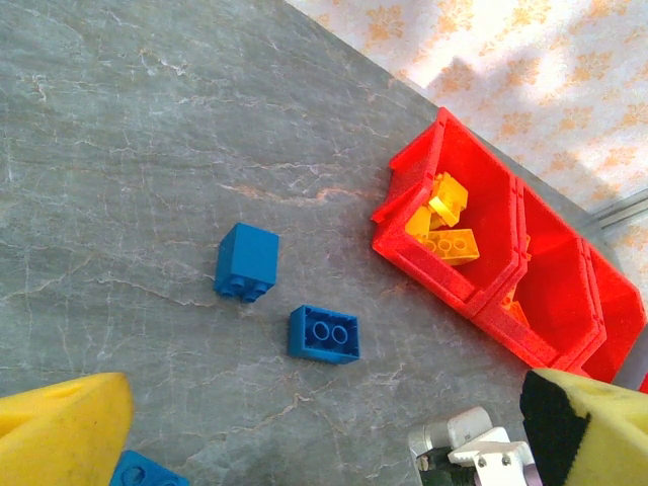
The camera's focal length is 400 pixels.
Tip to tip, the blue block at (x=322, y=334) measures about 5.2 cm.
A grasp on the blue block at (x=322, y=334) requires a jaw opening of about 3.5 cm.
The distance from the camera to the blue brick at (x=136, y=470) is 17.1 cm.
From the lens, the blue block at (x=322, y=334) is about 28.3 cm away.
